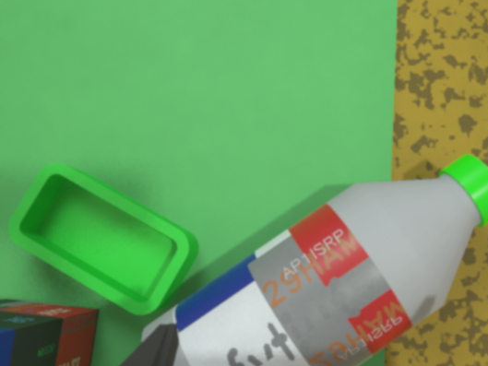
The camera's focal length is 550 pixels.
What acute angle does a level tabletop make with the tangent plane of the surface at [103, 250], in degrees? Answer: 0
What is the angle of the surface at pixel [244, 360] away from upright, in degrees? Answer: 87
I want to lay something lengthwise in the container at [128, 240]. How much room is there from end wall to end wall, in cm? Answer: 7.1
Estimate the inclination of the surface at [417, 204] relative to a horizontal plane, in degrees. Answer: 38
